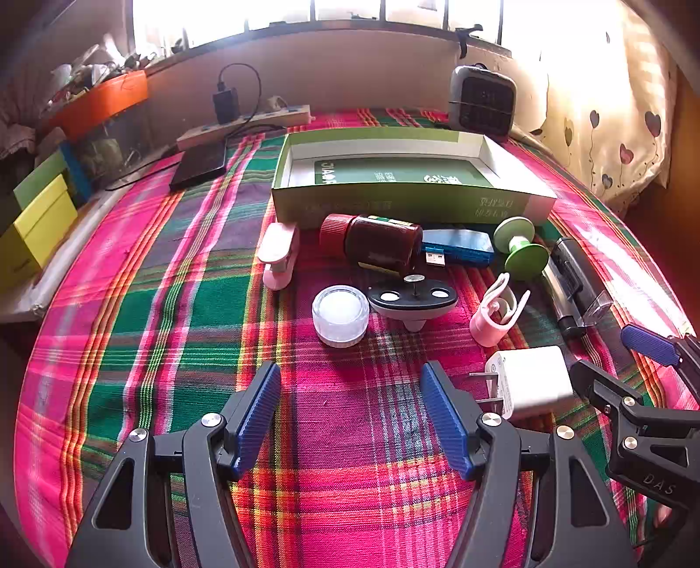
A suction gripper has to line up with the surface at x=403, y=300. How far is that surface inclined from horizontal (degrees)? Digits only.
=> 23
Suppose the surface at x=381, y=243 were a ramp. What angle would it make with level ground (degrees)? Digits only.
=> 46
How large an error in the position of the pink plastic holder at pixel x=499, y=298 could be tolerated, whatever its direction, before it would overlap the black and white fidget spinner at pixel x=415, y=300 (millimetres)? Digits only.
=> 12
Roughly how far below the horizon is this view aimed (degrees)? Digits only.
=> 49
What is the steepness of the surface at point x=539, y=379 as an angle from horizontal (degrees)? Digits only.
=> 1
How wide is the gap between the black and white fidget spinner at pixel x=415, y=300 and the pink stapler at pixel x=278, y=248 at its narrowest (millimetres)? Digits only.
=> 46
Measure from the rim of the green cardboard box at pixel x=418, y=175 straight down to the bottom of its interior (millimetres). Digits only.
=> 33
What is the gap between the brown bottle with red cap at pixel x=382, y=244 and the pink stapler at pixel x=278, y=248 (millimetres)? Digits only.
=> 14
